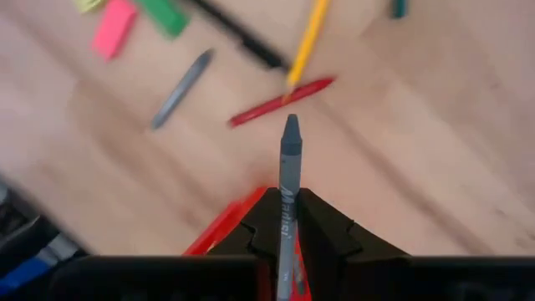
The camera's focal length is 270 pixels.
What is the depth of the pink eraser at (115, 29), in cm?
20.9
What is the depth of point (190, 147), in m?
0.243
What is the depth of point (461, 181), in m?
0.190
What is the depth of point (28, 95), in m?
0.273
